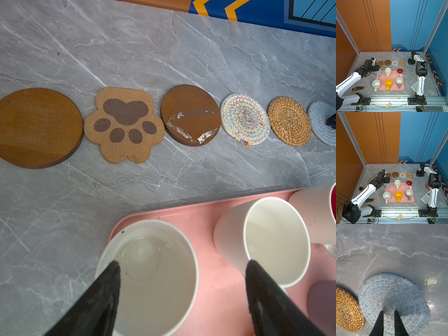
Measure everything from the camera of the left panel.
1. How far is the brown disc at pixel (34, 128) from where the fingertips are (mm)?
271
